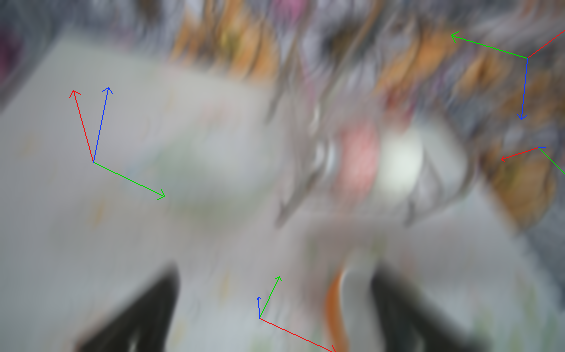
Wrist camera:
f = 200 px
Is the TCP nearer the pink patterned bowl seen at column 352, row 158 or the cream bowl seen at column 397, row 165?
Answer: The pink patterned bowl.
